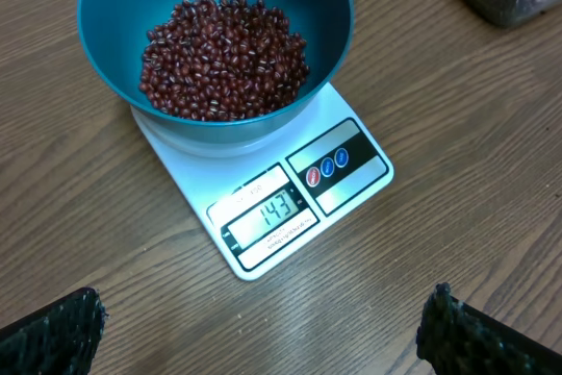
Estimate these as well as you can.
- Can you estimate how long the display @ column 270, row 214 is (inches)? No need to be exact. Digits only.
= 2
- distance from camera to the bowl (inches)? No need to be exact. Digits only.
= 9
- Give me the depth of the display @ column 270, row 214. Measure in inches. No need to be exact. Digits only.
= 10
